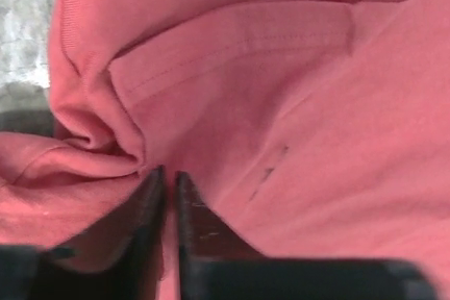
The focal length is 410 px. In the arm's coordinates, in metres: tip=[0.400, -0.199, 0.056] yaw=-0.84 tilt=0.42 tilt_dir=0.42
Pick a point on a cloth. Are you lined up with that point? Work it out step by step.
Cloth: at (297, 42)
Going straight down, the gripper lands at: (167, 162)
Offset right in the image ≈ 0.052 m
Offset up in the image ≈ 0.042 m
Image right, in the arm's axes = (cos(yaw), sin(yaw)) = (cos(-0.84), sin(-0.84)) = (0.667, -0.745)
Image up, in the arm's axes = (-sin(yaw), cos(yaw)) = (0.745, 0.667)
Move = offset right × image right + offset up × image up = 0.052 × (0.667, -0.745) + 0.042 × (0.745, 0.667) = (0.066, -0.011) m
Goal = tip + move = (0.400, -0.199) + (0.066, -0.011) = (0.466, -0.210) m
Length of the move = √(0.066² + (-0.011)²) = 0.067 m
Lined up (within 0.02 m)? 0.067 ≥ 0.02, so no
